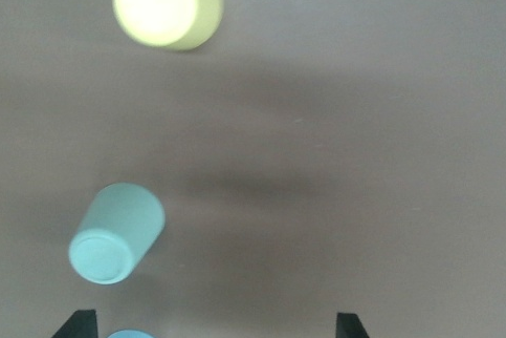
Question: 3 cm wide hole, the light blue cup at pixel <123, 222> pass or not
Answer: Nope

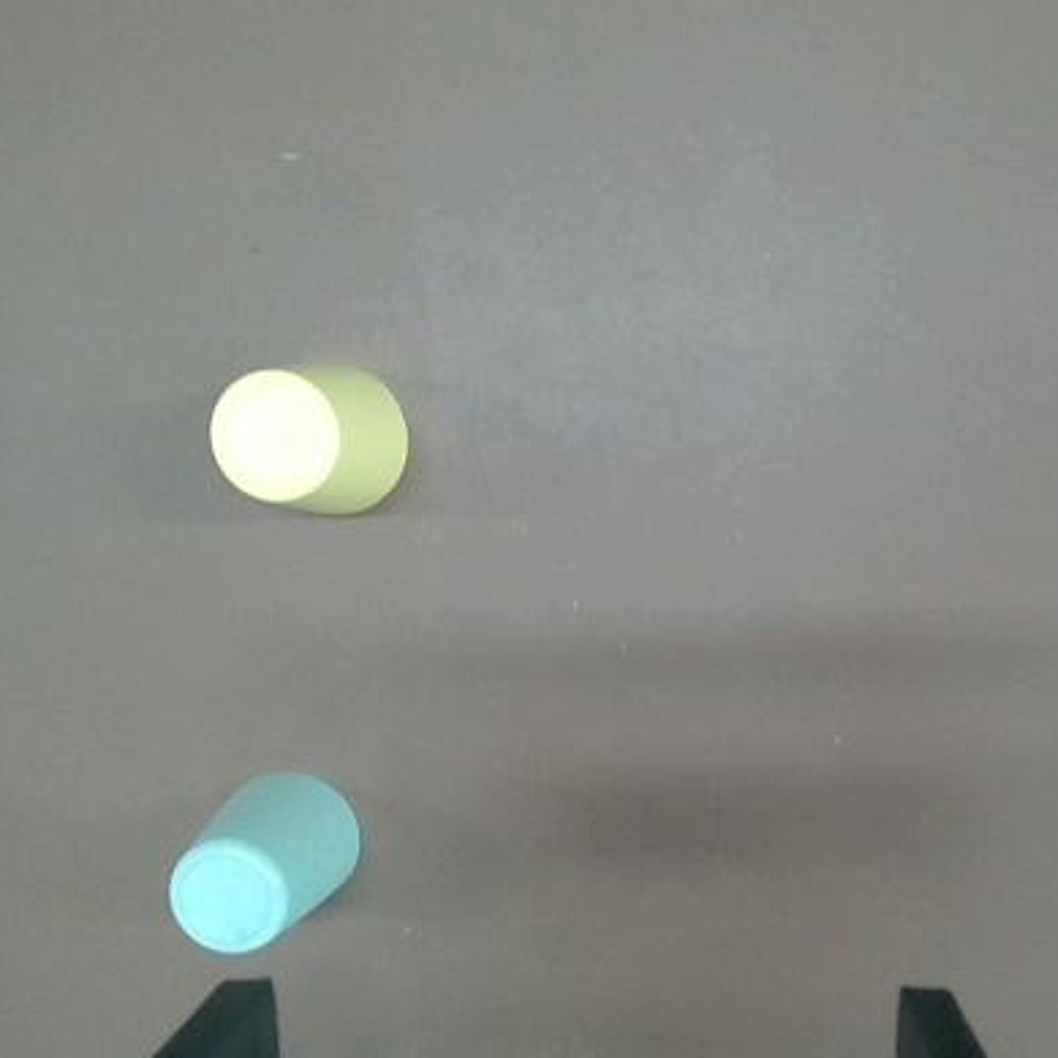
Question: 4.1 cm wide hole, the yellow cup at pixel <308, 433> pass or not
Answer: Nope

